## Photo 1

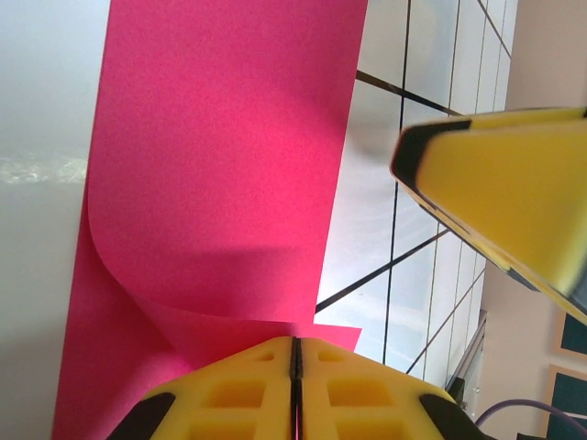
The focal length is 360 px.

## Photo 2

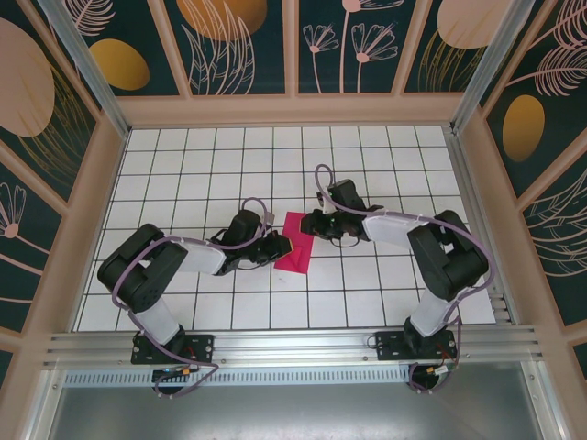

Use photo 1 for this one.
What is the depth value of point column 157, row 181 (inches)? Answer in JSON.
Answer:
{"result_in": 3.4}
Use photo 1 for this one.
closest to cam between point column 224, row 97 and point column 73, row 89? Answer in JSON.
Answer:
{"result": "point column 73, row 89"}
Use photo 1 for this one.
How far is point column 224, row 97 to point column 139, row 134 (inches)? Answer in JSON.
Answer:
{"result_in": 1.1}
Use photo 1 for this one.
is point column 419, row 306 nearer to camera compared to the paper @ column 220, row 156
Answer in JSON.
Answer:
{"result": false}
